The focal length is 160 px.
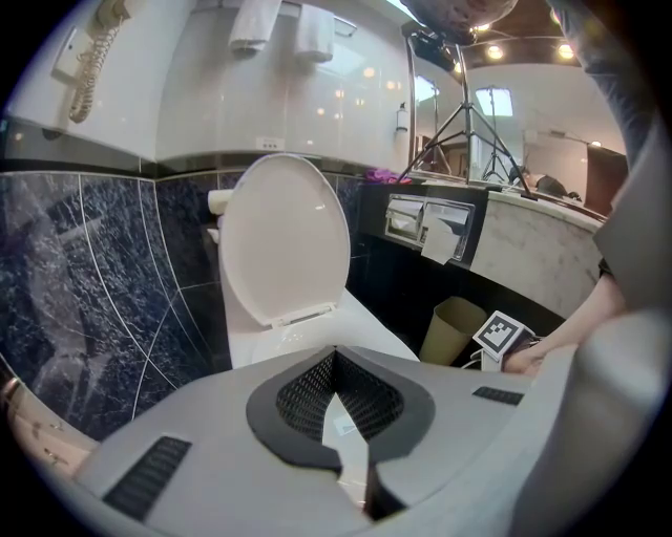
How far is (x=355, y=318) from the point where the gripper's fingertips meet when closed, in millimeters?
366

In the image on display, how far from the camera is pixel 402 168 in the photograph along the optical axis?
78.5cm

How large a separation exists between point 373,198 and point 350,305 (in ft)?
1.529

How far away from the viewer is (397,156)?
2.424ft

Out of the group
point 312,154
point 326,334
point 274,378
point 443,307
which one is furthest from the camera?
point 443,307

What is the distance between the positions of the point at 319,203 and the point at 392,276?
82.6cm

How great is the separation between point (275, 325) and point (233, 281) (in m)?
0.156

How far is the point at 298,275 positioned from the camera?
43.7cm

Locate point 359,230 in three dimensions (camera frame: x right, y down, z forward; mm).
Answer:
(132, -182, 788)

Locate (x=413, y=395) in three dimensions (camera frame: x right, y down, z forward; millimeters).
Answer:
(32, 52, 49)

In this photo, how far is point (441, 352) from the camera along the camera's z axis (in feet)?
1.917

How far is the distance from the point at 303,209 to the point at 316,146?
1.129ft

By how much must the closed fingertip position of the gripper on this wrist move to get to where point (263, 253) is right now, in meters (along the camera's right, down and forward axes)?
(-0.186, -0.085, 0.271)

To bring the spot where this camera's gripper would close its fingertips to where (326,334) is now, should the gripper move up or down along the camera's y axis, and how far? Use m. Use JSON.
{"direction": "down", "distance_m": 0.131}

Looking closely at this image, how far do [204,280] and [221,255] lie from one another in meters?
0.316

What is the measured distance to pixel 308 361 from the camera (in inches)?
3.31

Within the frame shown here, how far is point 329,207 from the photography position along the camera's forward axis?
44.6cm

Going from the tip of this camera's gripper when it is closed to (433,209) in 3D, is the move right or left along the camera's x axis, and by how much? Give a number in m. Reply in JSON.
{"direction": "right", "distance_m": 0.308}

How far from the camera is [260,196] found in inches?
14.00

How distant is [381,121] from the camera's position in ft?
2.004

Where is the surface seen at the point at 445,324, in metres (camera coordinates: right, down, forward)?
(0.456, 0.240, 0.545)

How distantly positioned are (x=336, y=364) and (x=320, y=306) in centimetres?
37.8

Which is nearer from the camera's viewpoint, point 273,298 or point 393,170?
point 273,298

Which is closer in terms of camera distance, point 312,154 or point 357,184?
point 312,154

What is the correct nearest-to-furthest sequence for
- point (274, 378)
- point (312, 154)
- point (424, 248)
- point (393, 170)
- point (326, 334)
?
point (274, 378)
point (326, 334)
point (424, 248)
point (312, 154)
point (393, 170)

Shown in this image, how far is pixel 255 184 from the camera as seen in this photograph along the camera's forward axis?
341 millimetres

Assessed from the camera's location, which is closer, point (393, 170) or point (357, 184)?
point (357, 184)
